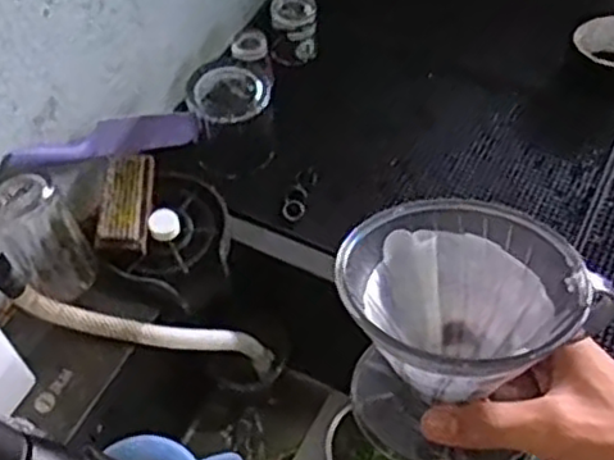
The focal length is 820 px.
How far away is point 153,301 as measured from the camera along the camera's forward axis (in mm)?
777

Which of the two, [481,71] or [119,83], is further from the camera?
[481,71]

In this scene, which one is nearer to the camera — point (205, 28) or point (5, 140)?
point (5, 140)

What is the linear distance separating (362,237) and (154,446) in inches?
17.28

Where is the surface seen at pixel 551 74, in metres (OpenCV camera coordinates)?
(0.275, -0.174, 0.921)

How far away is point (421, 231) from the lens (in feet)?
1.374

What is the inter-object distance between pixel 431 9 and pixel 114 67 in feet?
1.289

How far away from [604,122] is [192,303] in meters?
0.473

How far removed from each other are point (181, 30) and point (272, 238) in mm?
245

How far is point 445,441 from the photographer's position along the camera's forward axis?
393 mm

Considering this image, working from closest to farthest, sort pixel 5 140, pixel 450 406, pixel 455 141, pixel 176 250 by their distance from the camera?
pixel 450 406 < pixel 5 140 < pixel 176 250 < pixel 455 141

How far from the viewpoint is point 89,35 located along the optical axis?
72.9 cm

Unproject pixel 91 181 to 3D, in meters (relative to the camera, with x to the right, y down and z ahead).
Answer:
(-0.210, -0.048, 0.807)

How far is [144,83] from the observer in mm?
831

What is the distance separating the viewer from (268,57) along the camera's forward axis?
897 mm

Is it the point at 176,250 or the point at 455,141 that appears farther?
the point at 455,141

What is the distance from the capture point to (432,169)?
2.766 feet

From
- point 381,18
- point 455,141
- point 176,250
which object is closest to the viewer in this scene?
point 176,250

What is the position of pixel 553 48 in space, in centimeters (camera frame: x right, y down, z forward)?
(28.2, -20.8, 94.0)

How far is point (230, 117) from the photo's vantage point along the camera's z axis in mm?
782

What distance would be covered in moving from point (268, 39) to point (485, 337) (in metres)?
0.559

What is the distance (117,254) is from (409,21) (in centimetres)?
43.5

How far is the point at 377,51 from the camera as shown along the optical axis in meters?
0.923
